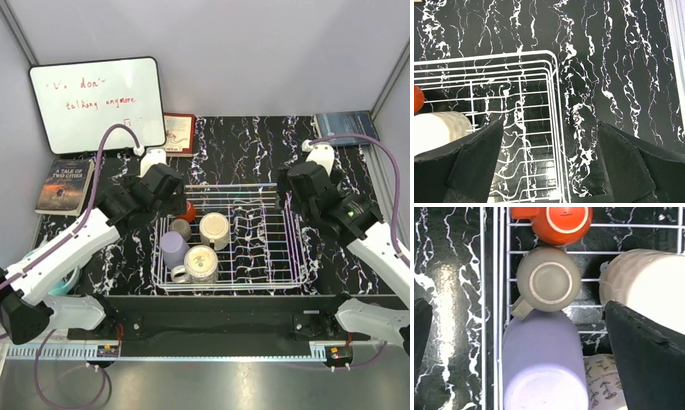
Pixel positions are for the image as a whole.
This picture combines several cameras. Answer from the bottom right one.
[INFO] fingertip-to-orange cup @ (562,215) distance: 5.7 in
